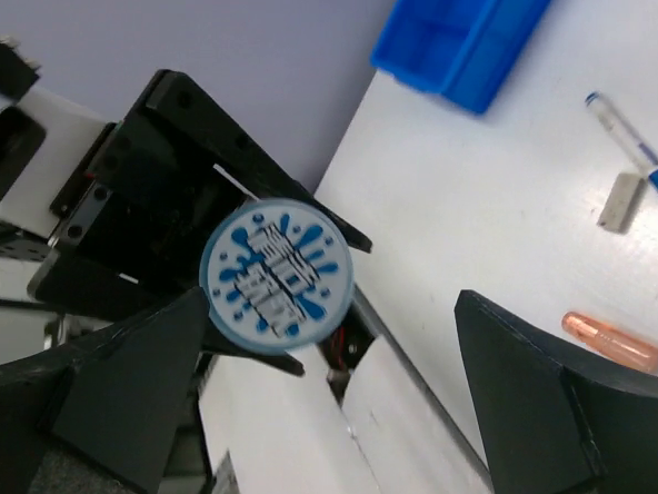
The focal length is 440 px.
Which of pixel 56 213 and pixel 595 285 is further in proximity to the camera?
pixel 595 285

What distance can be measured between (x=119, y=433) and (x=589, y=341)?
416 millimetres

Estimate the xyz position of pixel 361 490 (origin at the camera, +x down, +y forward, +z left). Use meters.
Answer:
(0.340, 0.609, -0.046)

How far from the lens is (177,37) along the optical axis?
0.683m

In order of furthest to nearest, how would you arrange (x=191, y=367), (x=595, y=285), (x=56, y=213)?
(x=595, y=285)
(x=56, y=213)
(x=191, y=367)

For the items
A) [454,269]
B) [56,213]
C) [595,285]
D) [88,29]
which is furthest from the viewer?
[88,29]

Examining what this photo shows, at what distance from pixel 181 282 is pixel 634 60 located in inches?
18.62

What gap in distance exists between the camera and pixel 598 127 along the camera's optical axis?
0.436 metres

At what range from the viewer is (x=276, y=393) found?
0.851m

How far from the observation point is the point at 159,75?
0.647 feet

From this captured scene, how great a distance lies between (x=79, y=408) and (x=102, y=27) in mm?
716

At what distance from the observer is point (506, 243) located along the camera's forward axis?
49.8cm

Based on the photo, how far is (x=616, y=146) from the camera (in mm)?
416

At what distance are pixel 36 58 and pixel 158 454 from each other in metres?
0.710

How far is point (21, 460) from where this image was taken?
0.069 meters

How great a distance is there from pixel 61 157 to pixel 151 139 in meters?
0.038

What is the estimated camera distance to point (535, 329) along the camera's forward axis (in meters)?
0.103

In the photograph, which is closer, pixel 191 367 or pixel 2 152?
pixel 191 367

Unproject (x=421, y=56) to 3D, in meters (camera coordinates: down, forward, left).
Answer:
(-0.304, 0.683, -0.148)

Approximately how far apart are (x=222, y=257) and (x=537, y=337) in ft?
0.418

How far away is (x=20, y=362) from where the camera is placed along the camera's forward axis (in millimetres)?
87

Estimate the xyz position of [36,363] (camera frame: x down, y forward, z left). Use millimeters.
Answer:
(22, 85, 56)

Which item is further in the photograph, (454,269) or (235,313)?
(454,269)
